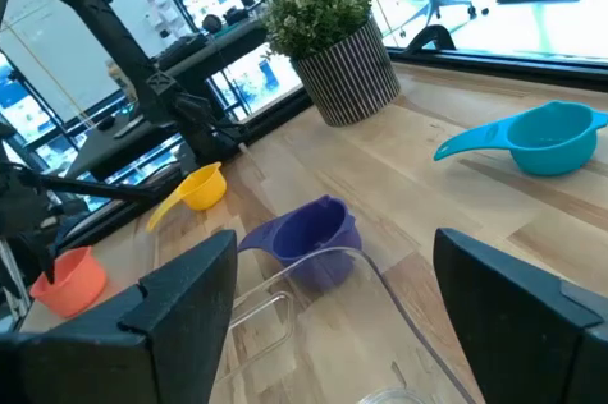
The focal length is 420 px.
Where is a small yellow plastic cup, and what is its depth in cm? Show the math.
Location: (200, 191)
Opposite edges: (153, 214), (225, 178)
Size in pixels = √((225 - 153)² + (214 - 178)²) = 80 px
Physical size ≈ 11.7 cm
Depth = focal length · physical size / size in pixels = 420 · 11.7 / 80 = 61.4 cm
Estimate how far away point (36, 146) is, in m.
2.96
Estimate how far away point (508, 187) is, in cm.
34.6
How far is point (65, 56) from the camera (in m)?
2.76
